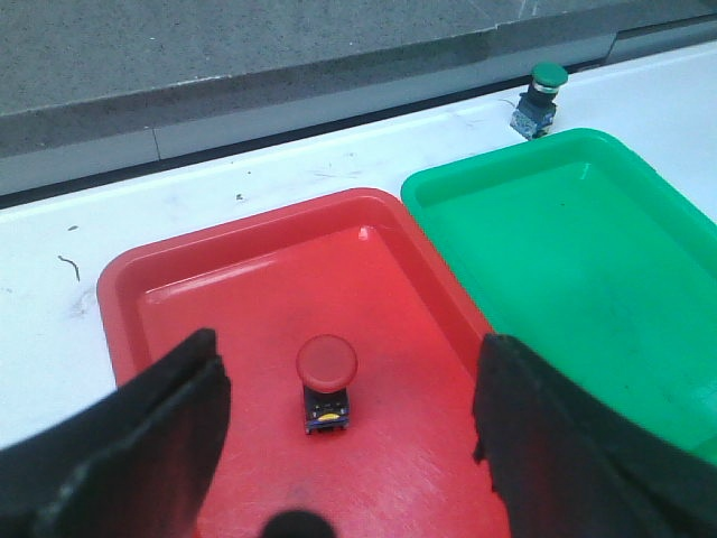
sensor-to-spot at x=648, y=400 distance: 42.2 cm
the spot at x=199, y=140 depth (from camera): 55.2 cm
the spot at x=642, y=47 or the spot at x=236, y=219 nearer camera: the spot at x=236, y=219
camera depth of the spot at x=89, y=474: 6.5 cm
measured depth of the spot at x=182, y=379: 9.1 cm
